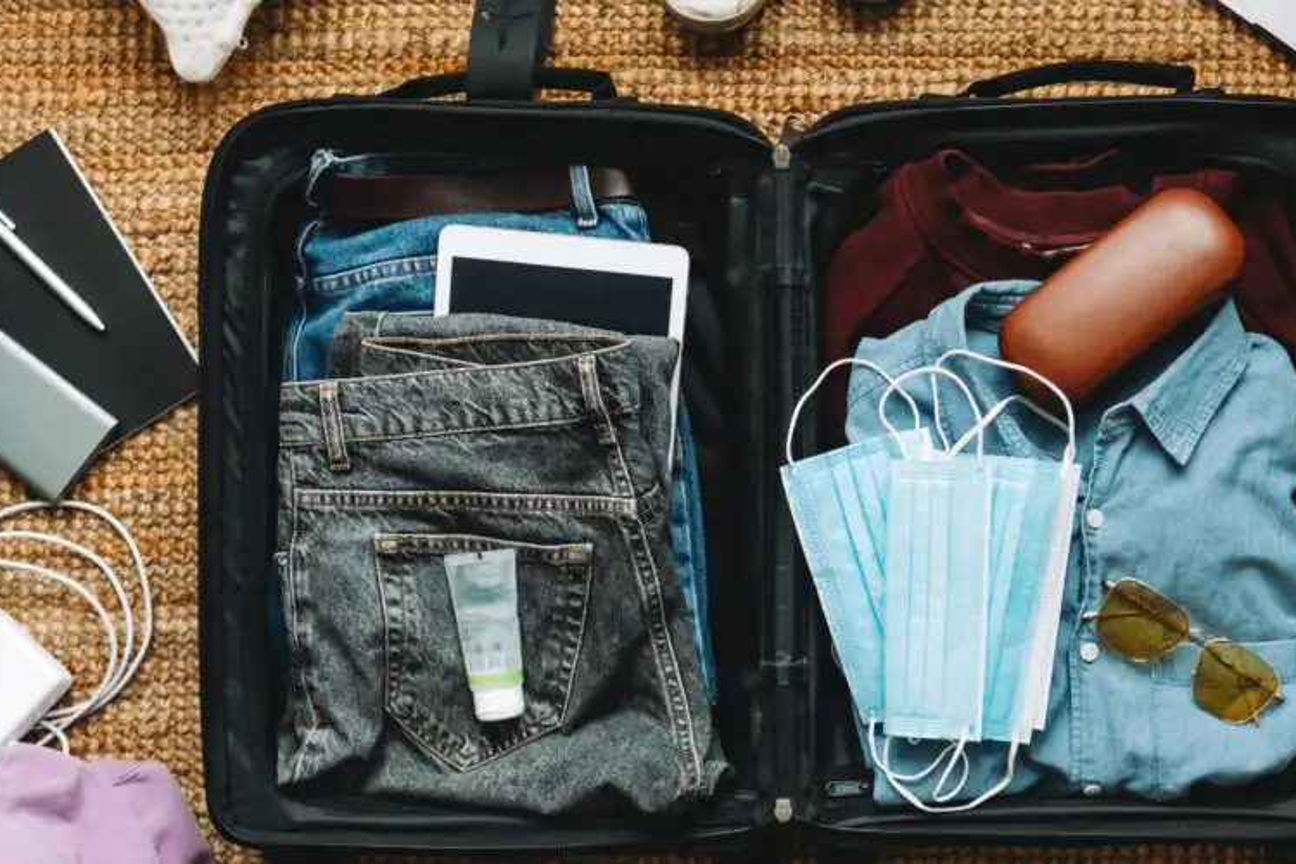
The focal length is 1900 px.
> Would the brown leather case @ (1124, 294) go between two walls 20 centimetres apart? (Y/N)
Y
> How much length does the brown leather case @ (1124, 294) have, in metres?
Around 0.153 metres, longest side.
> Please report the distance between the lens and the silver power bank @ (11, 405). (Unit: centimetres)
Roughly 126.8 centimetres from the viewpoint.
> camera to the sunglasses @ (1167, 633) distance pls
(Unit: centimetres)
About 112.8 centimetres.
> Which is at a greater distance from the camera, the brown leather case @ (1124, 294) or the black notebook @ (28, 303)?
The black notebook, I'd say.
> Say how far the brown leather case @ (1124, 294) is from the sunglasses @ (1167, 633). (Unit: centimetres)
The distance is about 20.4 centimetres.
